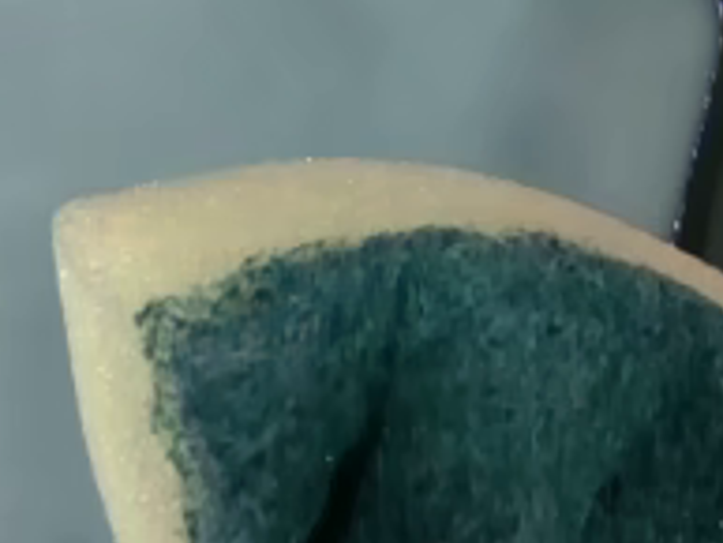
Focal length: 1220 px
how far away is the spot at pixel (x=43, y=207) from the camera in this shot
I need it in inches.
7.8 inches
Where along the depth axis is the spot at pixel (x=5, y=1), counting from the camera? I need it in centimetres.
20.0 centimetres
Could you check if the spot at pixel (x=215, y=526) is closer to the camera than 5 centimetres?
Nope
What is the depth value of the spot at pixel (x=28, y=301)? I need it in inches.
7.8 inches
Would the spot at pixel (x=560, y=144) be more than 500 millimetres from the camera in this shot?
Nope
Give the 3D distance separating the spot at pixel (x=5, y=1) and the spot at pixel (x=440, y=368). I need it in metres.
0.146 metres
